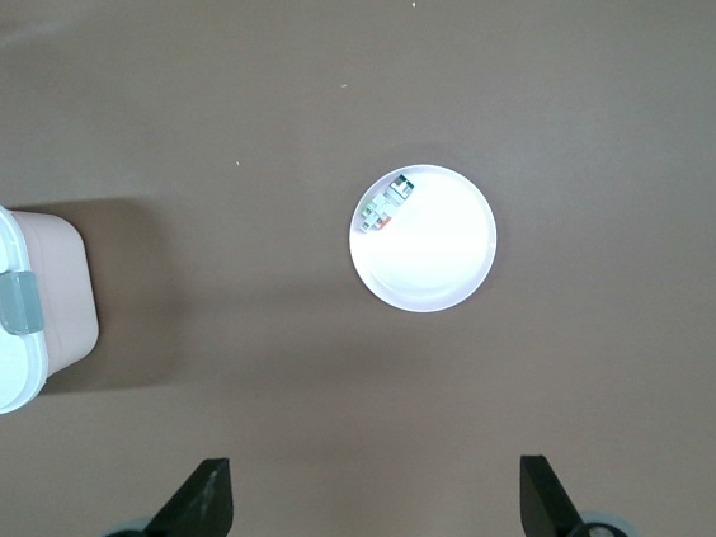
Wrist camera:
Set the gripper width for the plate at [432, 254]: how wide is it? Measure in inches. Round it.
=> 7 in
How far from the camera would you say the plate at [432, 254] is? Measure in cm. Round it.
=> 63 cm
